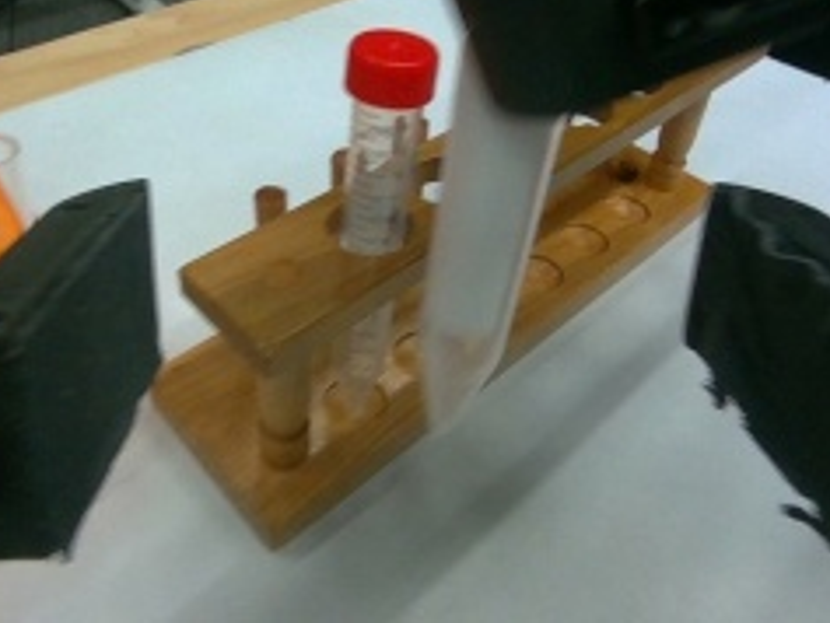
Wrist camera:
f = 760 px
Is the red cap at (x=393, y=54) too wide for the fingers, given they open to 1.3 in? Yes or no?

No

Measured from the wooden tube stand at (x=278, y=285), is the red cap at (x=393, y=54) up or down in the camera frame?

up

